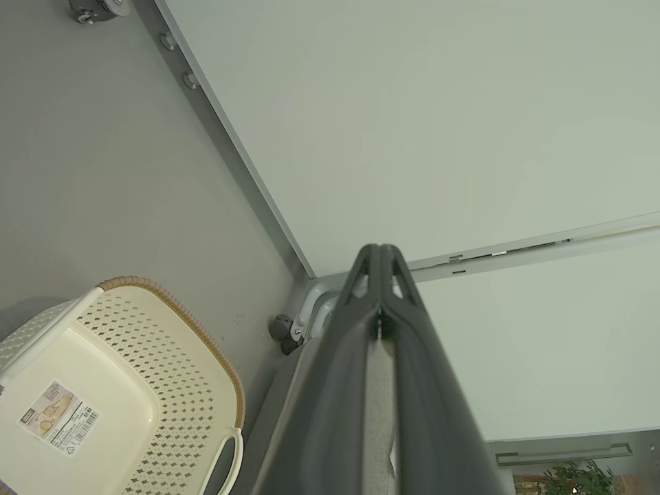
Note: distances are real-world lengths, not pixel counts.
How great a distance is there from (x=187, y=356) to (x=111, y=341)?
0.106 m

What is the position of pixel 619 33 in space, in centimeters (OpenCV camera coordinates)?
(50.2, -37.5, 49.9)

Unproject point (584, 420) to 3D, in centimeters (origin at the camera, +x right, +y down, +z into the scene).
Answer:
(95.0, 65.4, 114.9)

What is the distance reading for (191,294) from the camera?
0.680 m

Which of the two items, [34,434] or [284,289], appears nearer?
[34,434]

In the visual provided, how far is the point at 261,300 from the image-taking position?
34.30 inches

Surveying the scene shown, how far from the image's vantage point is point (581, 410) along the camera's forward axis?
3.657 ft

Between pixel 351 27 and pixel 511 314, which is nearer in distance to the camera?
pixel 351 27

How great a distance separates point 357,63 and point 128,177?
45.9 cm

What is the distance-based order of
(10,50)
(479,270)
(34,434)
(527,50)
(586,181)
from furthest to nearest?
(479,270), (586,181), (527,50), (10,50), (34,434)

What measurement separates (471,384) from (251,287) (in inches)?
32.54

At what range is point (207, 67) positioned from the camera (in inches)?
27.44

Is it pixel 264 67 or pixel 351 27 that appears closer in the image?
pixel 351 27

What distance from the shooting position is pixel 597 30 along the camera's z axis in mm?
506

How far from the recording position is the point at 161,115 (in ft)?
2.278

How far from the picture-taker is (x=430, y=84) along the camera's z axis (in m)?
0.622

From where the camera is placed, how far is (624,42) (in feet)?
1.656

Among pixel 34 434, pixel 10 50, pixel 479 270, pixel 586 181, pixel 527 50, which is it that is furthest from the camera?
pixel 479 270

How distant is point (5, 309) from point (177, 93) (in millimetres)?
518

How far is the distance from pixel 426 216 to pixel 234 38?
552 millimetres

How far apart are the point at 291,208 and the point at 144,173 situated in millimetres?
329

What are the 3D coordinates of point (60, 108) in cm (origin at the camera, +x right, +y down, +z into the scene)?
(-39.9, -20.6, 52.1)

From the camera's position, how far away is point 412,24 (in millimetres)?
570
